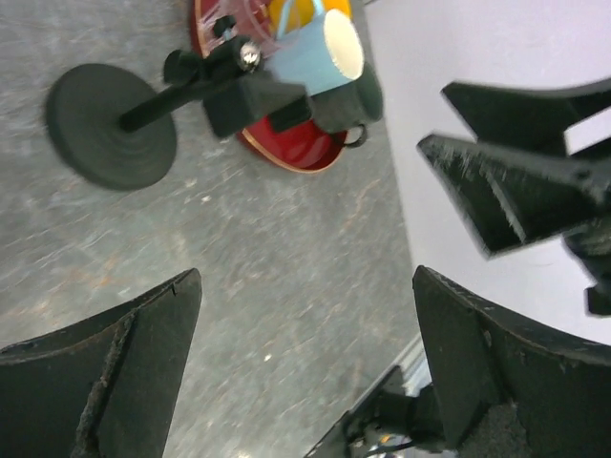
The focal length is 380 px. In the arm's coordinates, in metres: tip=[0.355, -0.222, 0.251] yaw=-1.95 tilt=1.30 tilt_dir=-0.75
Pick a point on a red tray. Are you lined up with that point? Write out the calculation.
Red tray: at (304, 150)
Where the gripper would land if lowered vertically: (71, 298)
Error right in the image ≈ 0.273 m
Error up in the image ≈ 0.224 m
Image right, in the arm's axes = (cos(yaw), sin(yaw)) = (cos(-1.95), sin(-1.95)) = (-0.370, -0.929)
Image up, in the arm's axes = (-sin(yaw), cos(yaw)) = (0.929, -0.370)
Move = error right * image right + error up * image up = 0.273 * (-0.370, -0.929) + 0.224 * (0.929, -0.370) = (0.107, -0.336) m
Target = tip + move = (0.355, -0.222) + (0.107, -0.336) = (0.462, -0.558) m
Length of the move = sqrt(0.107^2 + (-0.336)^2) = 0.353 m
Lined up (within 0.02 m)? 0.353 >= 0.02, so no
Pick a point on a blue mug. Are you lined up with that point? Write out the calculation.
Blue mug: at (319, 56)
Where the gripper would land if lowered vertically: (71, 298)
Error right in the image ≈ 0.181 m
Error up in the image ≈ 0.278 m
Image right, in the arm's axes = (cos(yaw), sin(yaw)) = (cos(-1.95), sin(-1.95)) = (-0.370, -0.929)
Image up, in the arm's axes = (-sin(yaw), cos(yaw)) = (0.929, -0.370)
Move = error right * image right + error up * image up = 0.181 * (-0.370, -0.929) + 0.278 * (0.929, -0.370) = (0.191, -0.271) m
Target = tip + move = (0.355, -0.222) + (0.191, -0.271) = (0.546, -0.493) m
Length of the move = sqrt(0.191^2 + (-0.271)^2) = 0.332 m
Lined up (within 0.02 m)? 0.332 >= 0.02, so no
